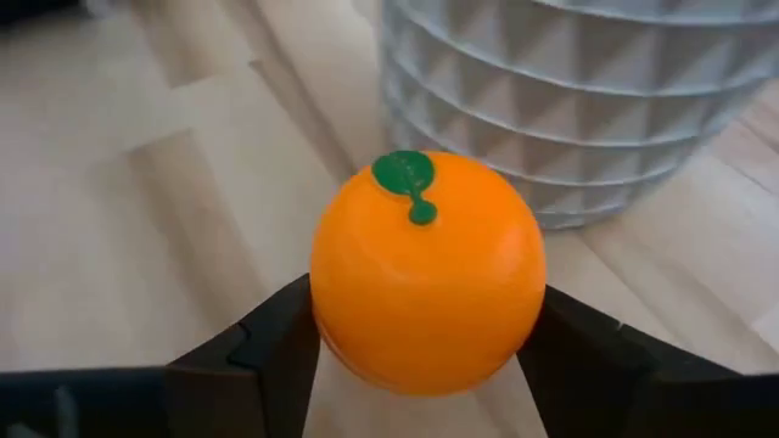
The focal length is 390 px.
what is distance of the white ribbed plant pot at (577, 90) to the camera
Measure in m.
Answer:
It's roughly 0.095 m from the lens.
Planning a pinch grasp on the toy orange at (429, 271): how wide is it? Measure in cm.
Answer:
Just about 4.7 cm.
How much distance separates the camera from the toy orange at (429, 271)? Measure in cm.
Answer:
It's roughly 7.0 cm from the lens.
